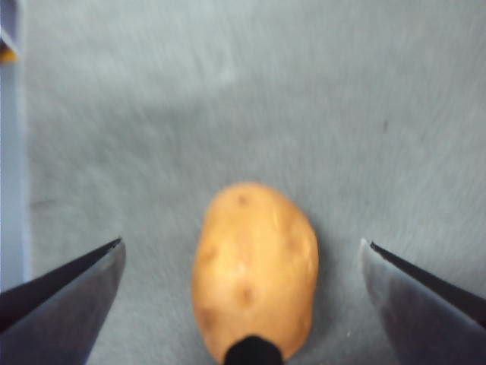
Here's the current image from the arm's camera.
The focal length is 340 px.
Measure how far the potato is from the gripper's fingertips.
About 2.2 cm.
